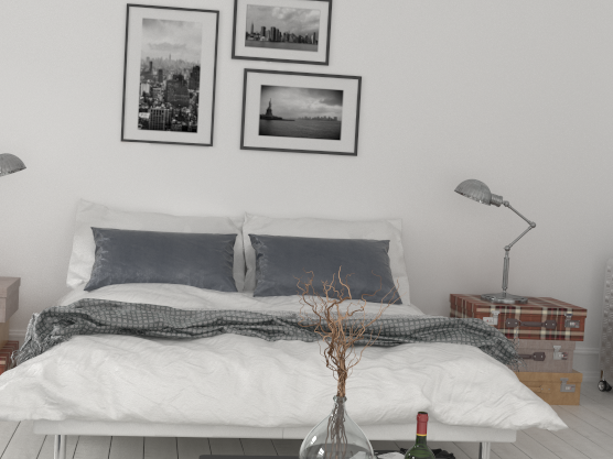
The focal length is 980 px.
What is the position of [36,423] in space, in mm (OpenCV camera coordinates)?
(-993, 714, 3576)

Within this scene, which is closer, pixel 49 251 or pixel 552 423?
pixel 552 423

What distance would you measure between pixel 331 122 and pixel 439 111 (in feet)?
2.25

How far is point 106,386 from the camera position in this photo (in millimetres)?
3578

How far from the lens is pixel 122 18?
18.9ft

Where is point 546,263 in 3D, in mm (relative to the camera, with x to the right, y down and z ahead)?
(1524, 218, 6247)

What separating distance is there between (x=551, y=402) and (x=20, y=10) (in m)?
3.80

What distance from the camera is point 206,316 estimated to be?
4.24m

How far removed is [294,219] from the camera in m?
5.74

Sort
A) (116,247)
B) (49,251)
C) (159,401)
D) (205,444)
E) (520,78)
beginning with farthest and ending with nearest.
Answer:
1. (520,78)
2. (49,251)
3. (116,247)
4. (205,444)
5. (159,401)

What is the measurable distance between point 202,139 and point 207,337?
6.78 feet

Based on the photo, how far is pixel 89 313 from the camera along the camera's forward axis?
12.9 ft

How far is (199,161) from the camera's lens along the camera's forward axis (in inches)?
231

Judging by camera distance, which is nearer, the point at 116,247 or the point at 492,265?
the point at 116,247

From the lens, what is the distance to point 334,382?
12.1 feet

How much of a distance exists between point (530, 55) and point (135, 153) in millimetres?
2528

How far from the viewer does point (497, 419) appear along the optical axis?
12.1ft

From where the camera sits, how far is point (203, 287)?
206 inches

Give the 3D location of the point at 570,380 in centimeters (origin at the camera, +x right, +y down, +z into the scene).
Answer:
(149, 85, 555)

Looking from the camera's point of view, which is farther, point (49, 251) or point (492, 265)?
point (492, 265)

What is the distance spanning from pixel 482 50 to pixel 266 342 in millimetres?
2911

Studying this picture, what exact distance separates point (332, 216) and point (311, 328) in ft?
6.26

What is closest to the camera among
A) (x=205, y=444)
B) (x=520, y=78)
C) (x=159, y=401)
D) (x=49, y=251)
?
(x=159, y=401)
